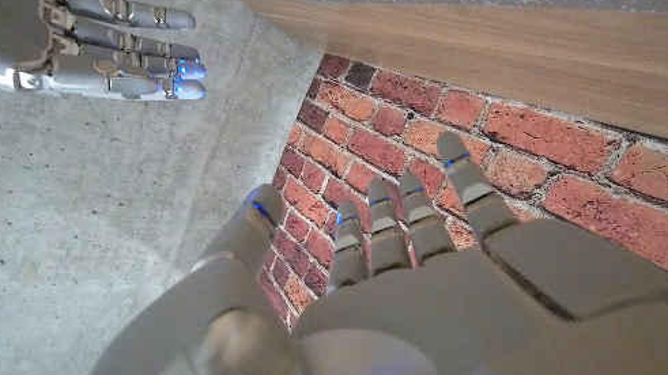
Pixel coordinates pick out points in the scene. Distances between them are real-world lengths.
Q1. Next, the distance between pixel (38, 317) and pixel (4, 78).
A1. 86.6 centimetres

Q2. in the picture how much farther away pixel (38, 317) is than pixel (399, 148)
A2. 10.9 centimetres

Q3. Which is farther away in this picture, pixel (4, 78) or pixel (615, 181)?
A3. pixel (615, 181)

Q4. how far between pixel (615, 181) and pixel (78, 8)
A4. 62.3 centimetres

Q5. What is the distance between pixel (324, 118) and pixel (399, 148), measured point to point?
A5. 26.1 centimetres

